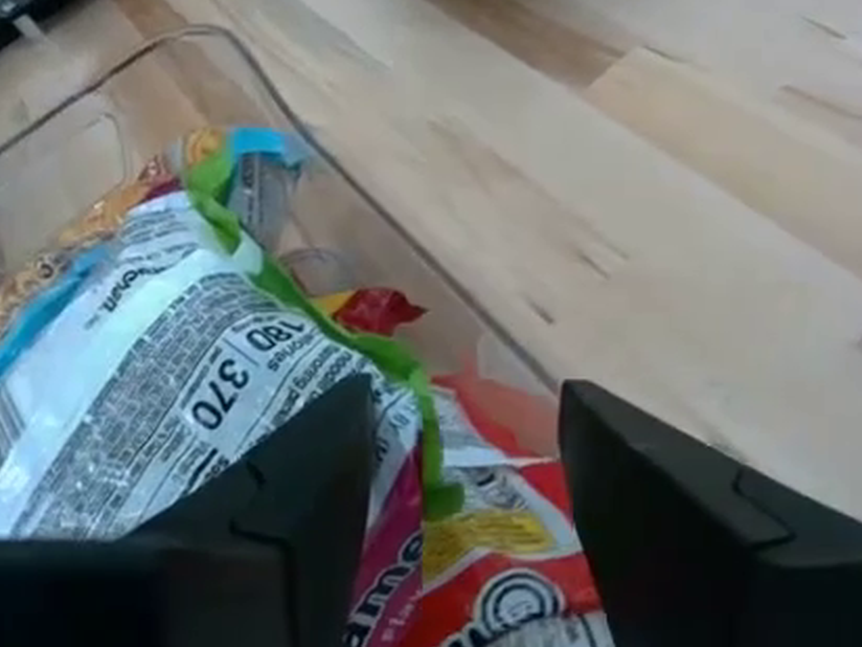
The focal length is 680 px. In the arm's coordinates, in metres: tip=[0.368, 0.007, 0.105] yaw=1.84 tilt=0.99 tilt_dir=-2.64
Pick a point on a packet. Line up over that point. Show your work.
Packet: at (32, 296)
Going straight down, the gripper lands at: (529, 496)
Gap right in the picture ≈ -0.111 m
Gap up in the picture ≈ 0.047 m
Picture right, in the arm's axes = (cos(yaw), sin(yaw)) = (cos(1.84), sin(1.84)) = (-0.266, 0.964)
Picture up, in the arm's axes = (-sin(yaw), cos(yaw)) = (-0.964, -0.266)
Move = gap right × picture right + gap up × picture up = -0.111 × (-0.266, 0.964) + 0.047 × (-0.964, -0.266) = (-0.016, -0.120) m
New position = tip + move = (0.368, 0.007) + (-0.016, -0.120) = (0.352, -0.113) m
Distance to move = √((-0.016)² + (-0.120)²) = 0.121 m
Lined up before the move (within 0.02 m)? 0.121 ≥ 0.02, so no
